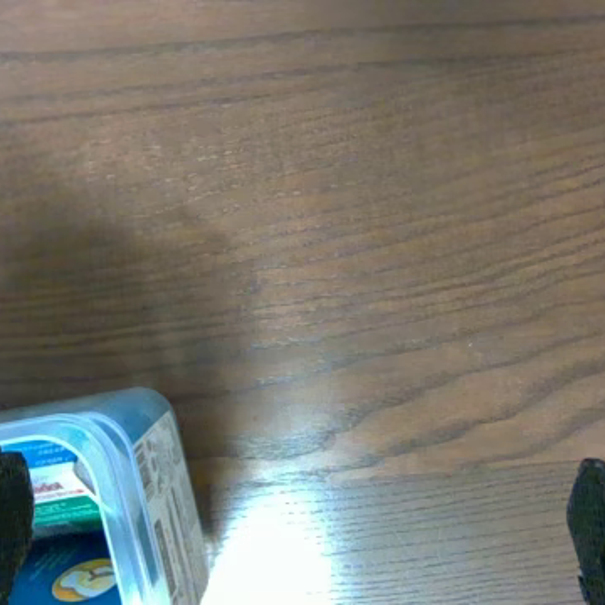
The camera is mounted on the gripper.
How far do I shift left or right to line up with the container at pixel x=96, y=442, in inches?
left by 2.8 inches
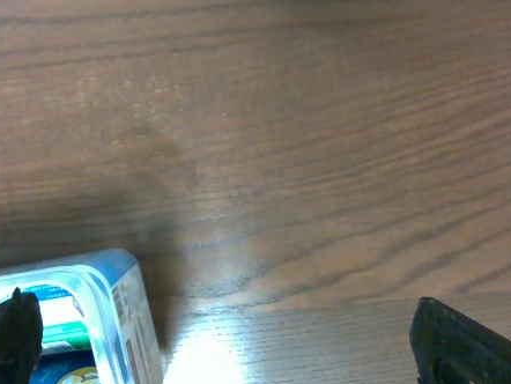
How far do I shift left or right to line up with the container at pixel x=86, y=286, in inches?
left by 2.7 inches
